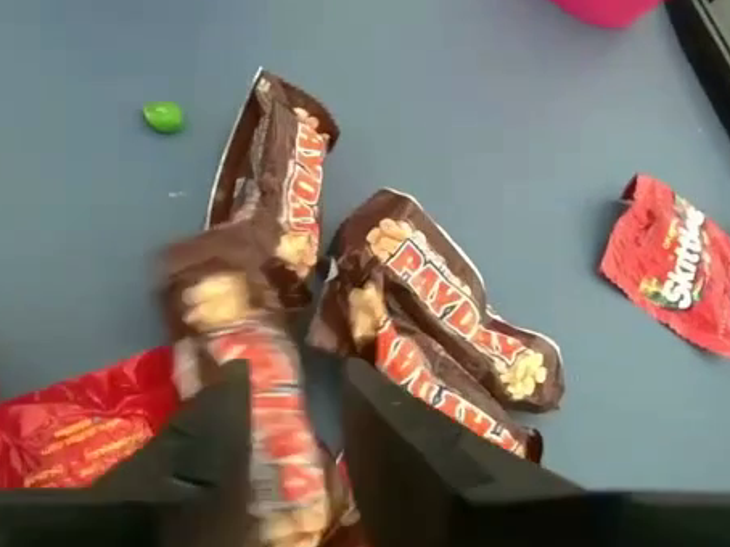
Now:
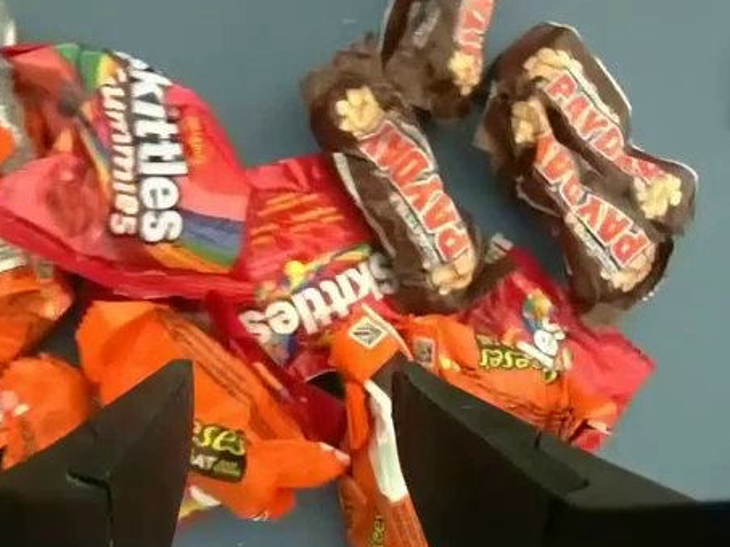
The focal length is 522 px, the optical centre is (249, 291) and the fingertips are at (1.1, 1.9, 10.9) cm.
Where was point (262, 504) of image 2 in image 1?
out of view
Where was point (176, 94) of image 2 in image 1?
out of view
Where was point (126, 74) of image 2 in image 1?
out of view
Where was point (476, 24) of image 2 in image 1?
[306, 196]
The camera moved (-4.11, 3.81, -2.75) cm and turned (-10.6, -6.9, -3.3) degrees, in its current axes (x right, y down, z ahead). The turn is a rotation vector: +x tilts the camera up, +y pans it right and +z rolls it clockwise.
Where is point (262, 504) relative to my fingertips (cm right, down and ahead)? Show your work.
Match in image 1: out of view, so can't triangulate
Depth ≈ 13.1 cm
Right of the camera = (x - centre x) × depth / focal length = (262 - 249) × 13.1 / 522 = 0.3 cm
Down from the camera = (y - centre y) × depth / focal length = (504 - 291) × 13.1 / 522 = 5.3 cm
Offset = (right, down, depth) - fingertips = (0.3, 5.3, 13.1) - (1.1, 1.9, 10.9) = (-0.8, 3.4, 2.2) cm
Between the fingers? no
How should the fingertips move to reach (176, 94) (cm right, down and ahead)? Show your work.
Match in image 1: out of view, so can't triangulate
Depth ≈ 15.1 cm
Right of the camera = (x - centre x) × depth / focal length = (176 - 249) × 15.1 / 522 = -2.1 cm
Down from the camera = (y - centre y) × depth / focal length = (94 - 291) × 15.1 / 522 = -5.7 cm
Offset = (right, down, depth) - fingertips = (-2.1, -5.7, 15.1) - (1.1, 1.9, 10.9) = (-3.2, -7.6, 4.2) cm
Between the fingers? no
